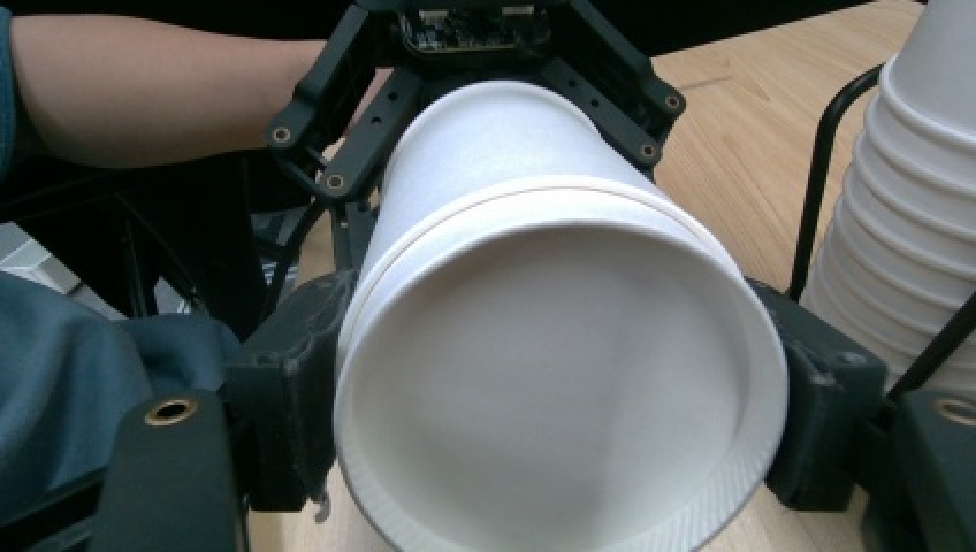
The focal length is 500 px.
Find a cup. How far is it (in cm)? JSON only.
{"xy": [560, 392], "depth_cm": 7.4}
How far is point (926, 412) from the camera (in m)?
0.063
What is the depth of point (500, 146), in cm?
8.5
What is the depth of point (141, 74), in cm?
28.5
